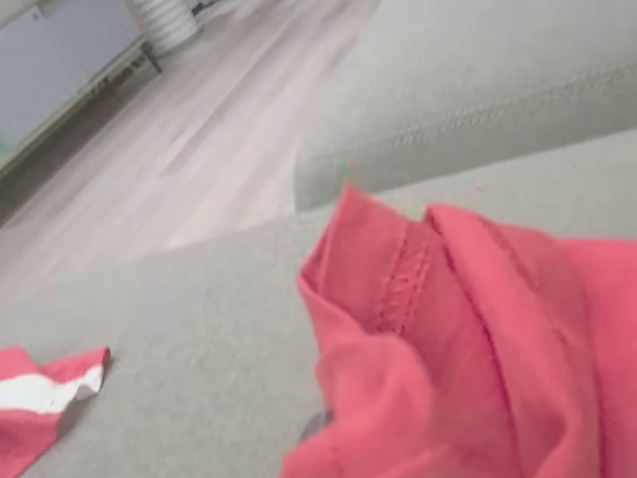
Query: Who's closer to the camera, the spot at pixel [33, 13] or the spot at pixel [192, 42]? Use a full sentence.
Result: Weighing the spot at pixel [33, 13] against the spot at pixel [192, 42] for camera distance, the nearer is the spot at pixel [33, 13].
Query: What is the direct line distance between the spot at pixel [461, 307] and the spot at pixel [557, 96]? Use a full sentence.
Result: From the spot at pixel [461, 307] to the spot at pixel [557, 96] it is 0.41m.
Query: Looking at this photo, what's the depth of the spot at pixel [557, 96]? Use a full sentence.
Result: From where the picture was taken, the spot at pixel [557, 96] is about 0.47m away.
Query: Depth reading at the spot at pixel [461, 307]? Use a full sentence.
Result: The estimated depth of the spot at pixel [461, 307] from the camera is 0.10m.
